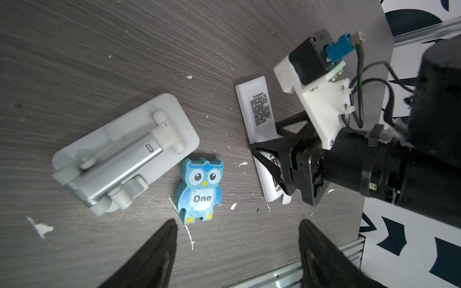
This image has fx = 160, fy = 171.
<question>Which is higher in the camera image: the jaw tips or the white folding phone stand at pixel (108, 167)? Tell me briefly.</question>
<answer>In the camera image, the white folding phone stand at pixel (108, 167) appears higher than the jaw tips.</answer>
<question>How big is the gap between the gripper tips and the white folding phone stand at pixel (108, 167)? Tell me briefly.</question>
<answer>11.5 centimeters, roughly.</answer>
